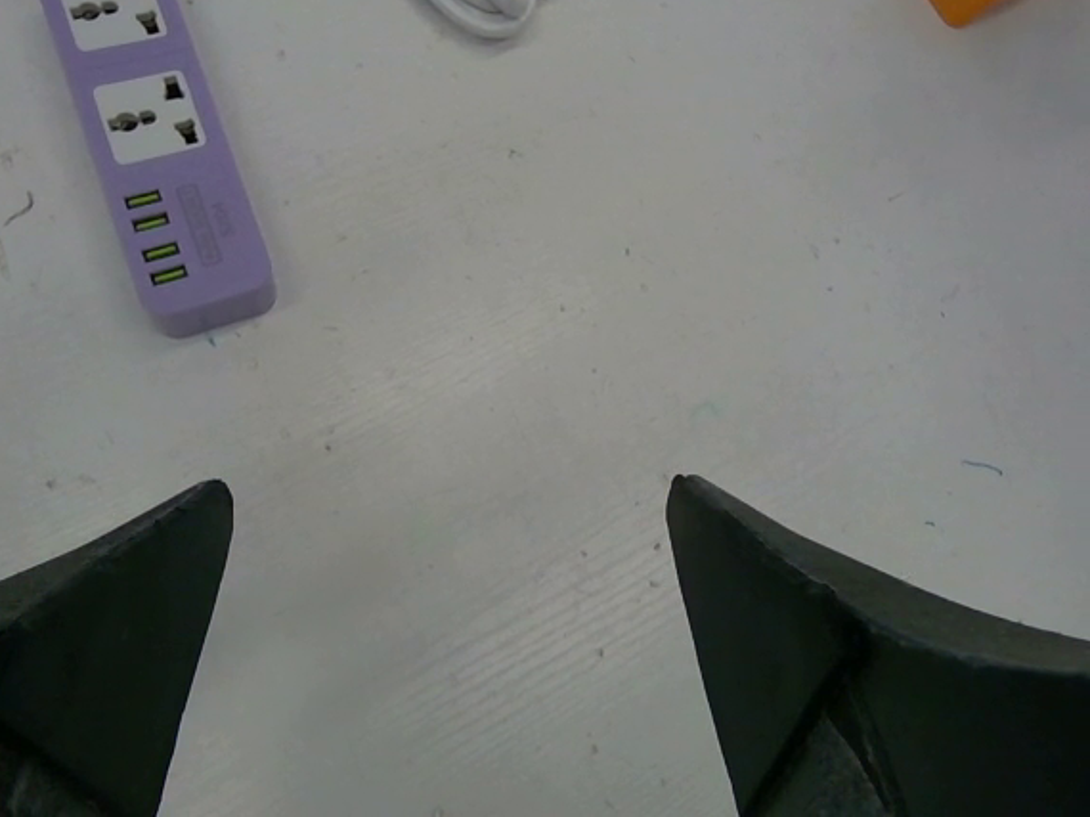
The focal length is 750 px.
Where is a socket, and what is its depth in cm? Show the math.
Position in the image: (146, 110)
Edges: (90, 152), (215, 109)
Span in pixels = √((215 − 90)² + (152 − 109)²) = 132 px
Actual span ≈ 4.8 cm
Distance from the camera = focal length × actual span ÷ span in pixels = 750 × 4.8 ÷ 132 = 27.3 cm
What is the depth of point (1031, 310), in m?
0.394
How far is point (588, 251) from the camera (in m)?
0.343
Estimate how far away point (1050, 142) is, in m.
0.425
